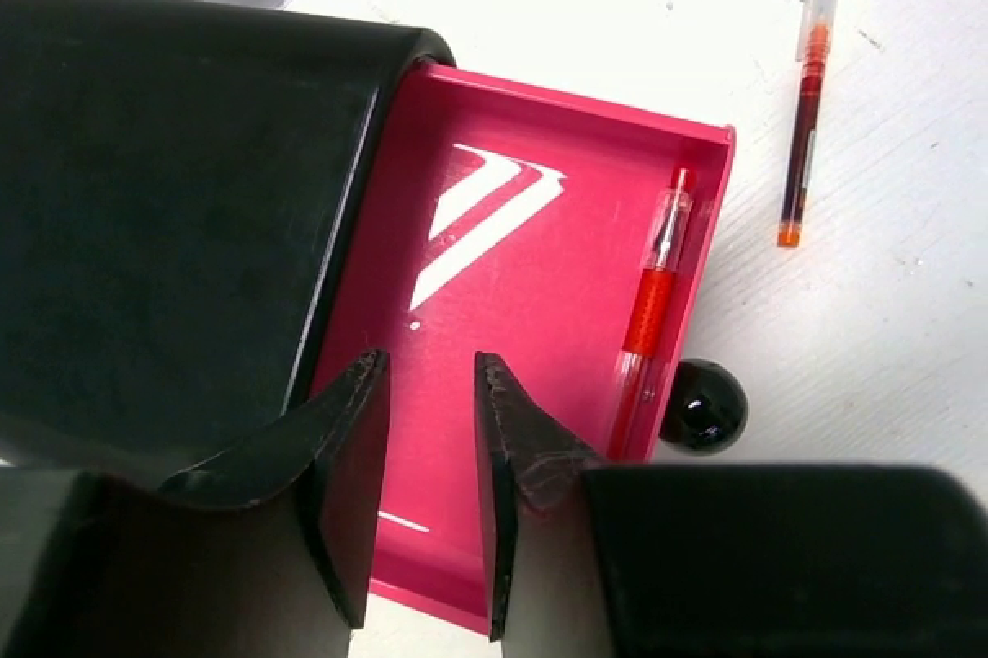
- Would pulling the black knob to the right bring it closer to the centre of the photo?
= no
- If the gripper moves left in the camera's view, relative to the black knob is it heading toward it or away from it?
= away from it
